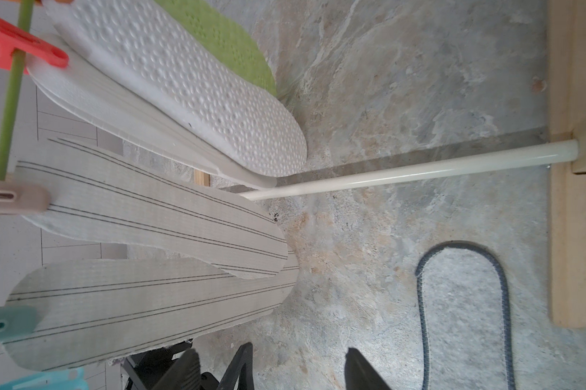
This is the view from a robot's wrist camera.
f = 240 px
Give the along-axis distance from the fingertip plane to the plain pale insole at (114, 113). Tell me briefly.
The plain pale insole at (114, 113): 9.7 cm.
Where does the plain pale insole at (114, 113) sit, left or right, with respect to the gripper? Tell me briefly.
Left, I think.
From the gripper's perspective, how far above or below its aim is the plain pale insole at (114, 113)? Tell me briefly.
7.7 cm up.
